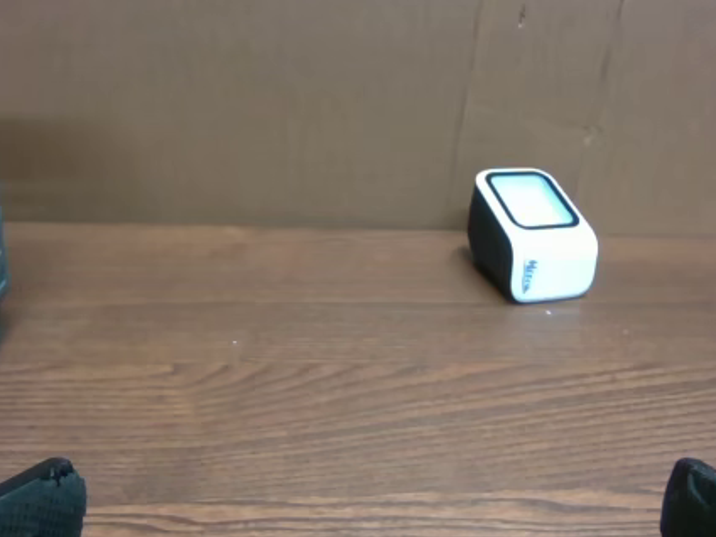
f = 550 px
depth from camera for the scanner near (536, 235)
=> 48.5 centimeters.
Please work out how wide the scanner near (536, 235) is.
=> 12.0 centimeters.
